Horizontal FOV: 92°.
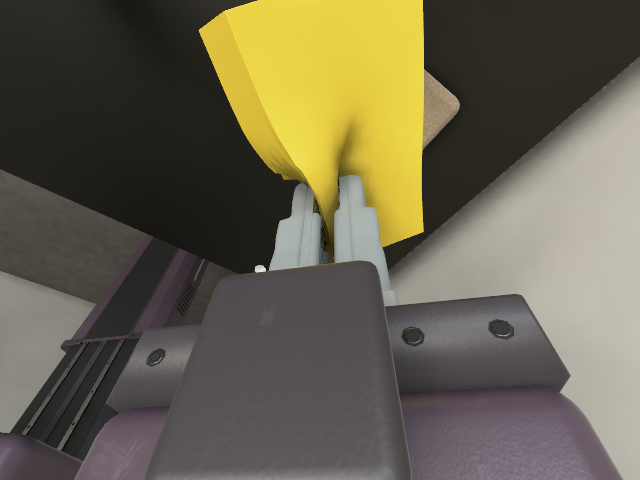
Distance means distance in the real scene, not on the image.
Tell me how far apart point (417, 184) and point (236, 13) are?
0.358ft

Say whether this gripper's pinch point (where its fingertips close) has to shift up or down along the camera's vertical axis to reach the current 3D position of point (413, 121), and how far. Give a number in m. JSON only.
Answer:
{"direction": "up", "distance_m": 0.036}

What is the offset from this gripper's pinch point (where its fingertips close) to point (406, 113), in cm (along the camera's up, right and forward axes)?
(3.8, 3.3, -1.7)

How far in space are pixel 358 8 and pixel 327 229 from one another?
8.2cm

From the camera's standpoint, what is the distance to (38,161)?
0.44 metres

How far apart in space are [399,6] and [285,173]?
0.253 feet

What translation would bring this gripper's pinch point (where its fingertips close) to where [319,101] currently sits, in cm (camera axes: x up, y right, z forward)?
(3.3, -0.6, -4.2)

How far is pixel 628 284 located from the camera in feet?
0.97

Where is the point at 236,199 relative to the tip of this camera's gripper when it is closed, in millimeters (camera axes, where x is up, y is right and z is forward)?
(43, -133, 314)

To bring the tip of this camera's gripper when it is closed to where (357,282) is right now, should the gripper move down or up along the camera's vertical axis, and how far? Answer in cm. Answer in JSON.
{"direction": "down", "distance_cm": 2.6}

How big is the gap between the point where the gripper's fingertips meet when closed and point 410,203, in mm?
43

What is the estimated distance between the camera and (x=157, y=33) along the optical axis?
1.108ft

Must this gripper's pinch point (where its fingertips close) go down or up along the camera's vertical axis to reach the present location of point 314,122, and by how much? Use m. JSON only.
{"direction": "up", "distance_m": 0.025}

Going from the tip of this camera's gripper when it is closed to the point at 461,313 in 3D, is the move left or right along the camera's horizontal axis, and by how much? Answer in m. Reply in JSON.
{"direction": "right", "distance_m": 0.025}

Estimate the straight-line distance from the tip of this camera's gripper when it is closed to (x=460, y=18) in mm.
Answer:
305

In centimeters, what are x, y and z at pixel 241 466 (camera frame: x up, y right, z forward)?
(-2.5, -0.9, 3.5)

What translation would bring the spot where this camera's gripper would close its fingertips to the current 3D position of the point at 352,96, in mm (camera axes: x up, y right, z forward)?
(38, 7, -34)

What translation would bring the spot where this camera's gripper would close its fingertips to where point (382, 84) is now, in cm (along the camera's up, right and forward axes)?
(4.5, 2.0, -2.9)

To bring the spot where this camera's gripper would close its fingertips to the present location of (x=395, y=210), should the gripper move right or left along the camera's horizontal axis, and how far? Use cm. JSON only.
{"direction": "right", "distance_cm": 3.4}

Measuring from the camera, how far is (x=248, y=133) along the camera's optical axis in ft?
0.41
